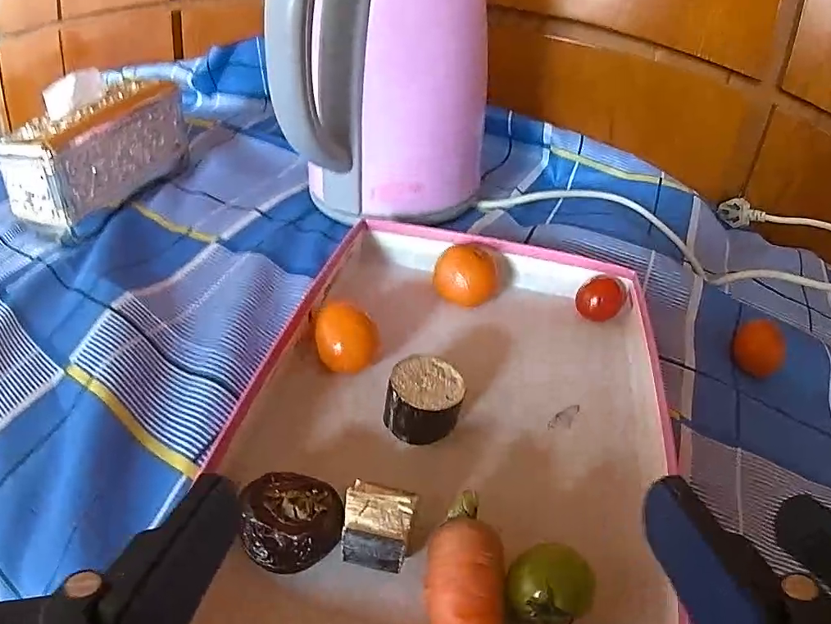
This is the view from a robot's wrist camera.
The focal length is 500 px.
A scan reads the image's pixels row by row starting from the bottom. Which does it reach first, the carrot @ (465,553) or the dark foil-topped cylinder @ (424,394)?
The carrot.
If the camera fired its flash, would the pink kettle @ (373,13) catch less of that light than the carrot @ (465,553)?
Yes.
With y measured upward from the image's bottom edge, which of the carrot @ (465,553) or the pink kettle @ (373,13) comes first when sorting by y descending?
The pink kettle.
